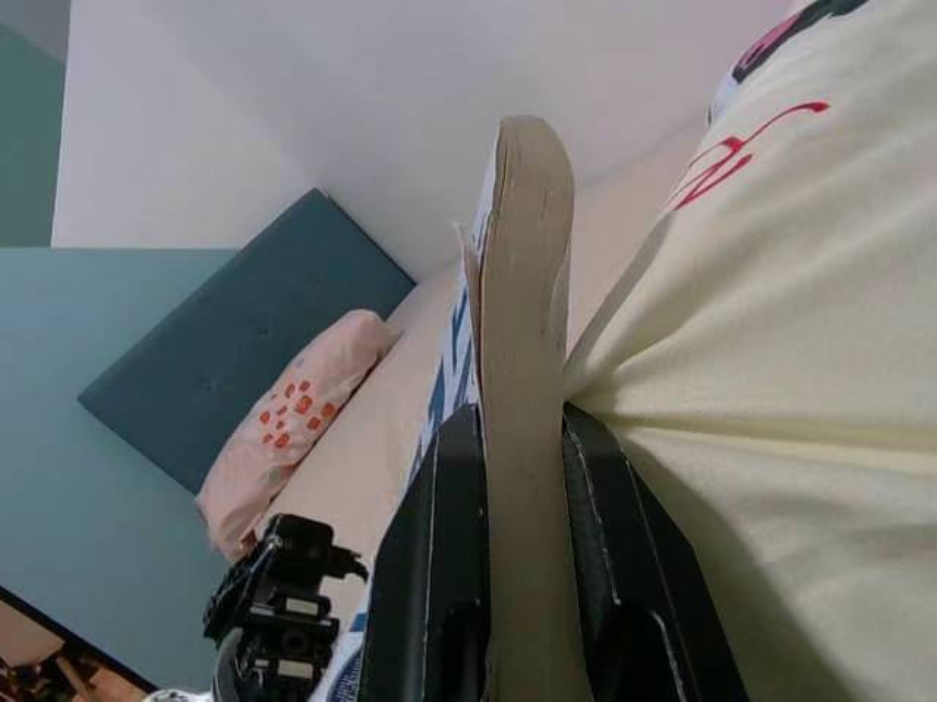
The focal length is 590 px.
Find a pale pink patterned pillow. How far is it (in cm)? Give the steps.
Location: (295, 416)
Edge pixels: (209, 534), (369, 310)
Apparent span = √((369 − 209)² + (534 − 310)²) = 275 px
Actual span ≈ 54.1 cm
Depth = focal length × actual span / apparent span = 590 × 54.1 / 275 = 116.1 cm
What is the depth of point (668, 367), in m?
0.115
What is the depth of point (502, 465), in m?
0.086
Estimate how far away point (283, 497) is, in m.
1.090
